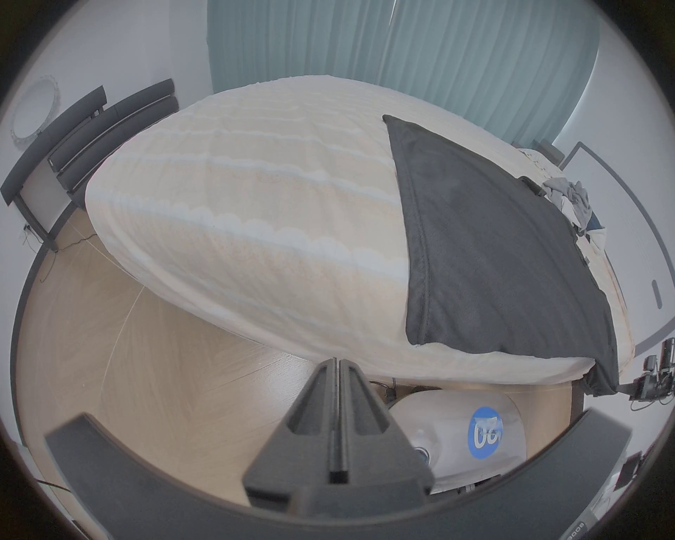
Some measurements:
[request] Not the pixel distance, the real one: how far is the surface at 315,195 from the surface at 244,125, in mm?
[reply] 213 mm.
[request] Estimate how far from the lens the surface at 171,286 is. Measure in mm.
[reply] 207 mm.
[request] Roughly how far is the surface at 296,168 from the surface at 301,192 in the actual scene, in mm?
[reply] 40 mm.
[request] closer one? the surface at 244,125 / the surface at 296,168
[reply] The surface at 296,168.
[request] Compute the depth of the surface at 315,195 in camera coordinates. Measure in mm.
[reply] 152 mm.
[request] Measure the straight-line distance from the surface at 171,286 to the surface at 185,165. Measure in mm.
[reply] 165 mm.
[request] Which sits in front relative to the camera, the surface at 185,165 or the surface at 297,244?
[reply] The surface at 297,244.
